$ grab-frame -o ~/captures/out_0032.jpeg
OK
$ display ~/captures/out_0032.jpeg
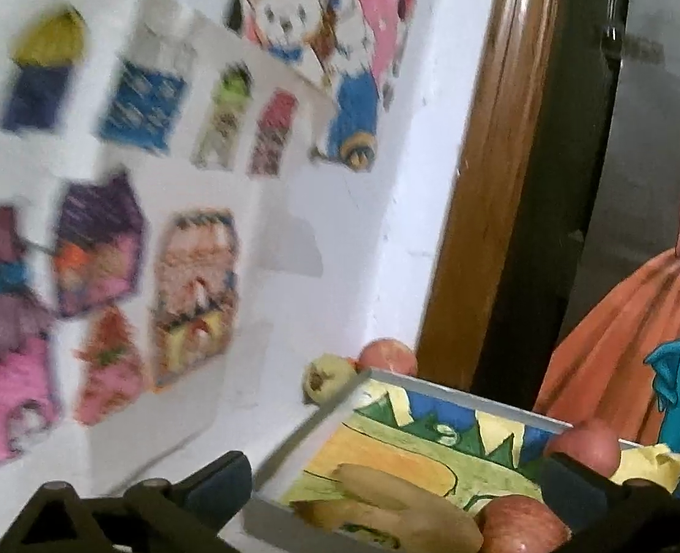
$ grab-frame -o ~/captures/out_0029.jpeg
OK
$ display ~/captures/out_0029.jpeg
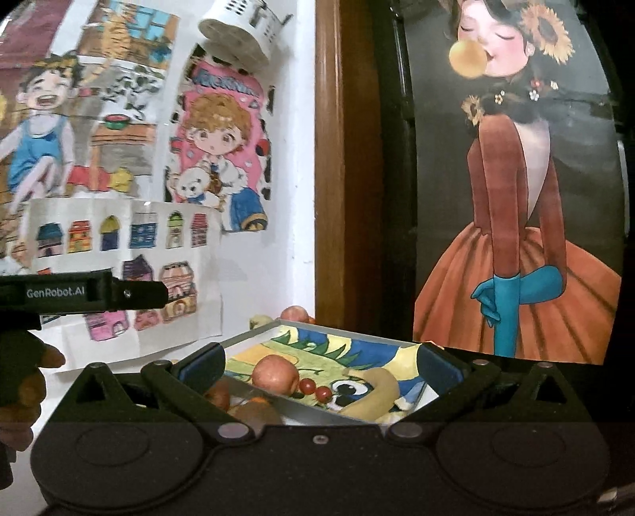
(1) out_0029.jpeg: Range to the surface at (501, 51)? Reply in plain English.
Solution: Depth: 21.0 in.
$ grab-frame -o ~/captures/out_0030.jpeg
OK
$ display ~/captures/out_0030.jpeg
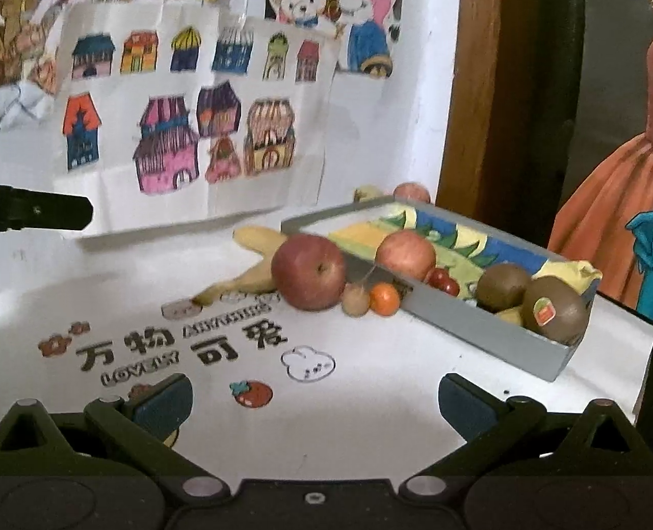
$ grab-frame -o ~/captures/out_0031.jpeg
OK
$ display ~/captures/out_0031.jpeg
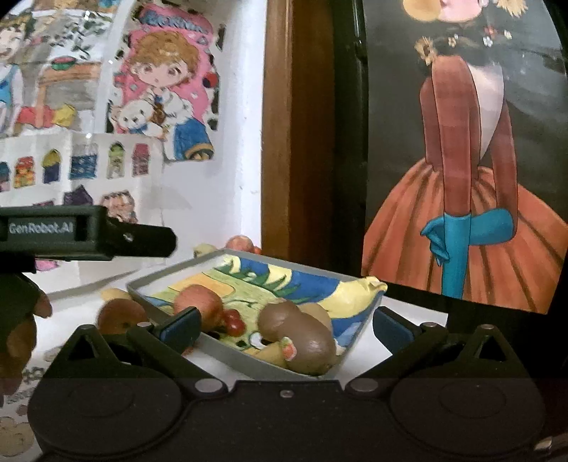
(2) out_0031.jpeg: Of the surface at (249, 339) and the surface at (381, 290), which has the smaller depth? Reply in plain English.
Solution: The surface at (249, 339) is nearer the lens.
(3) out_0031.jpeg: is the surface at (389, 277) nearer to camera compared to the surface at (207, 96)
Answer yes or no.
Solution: No.
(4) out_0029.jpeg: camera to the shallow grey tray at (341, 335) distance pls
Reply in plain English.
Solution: Roughly 23.1 in from the viewpoint.
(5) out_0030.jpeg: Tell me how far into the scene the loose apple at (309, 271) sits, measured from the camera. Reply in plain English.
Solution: Approximately 12.9 in.
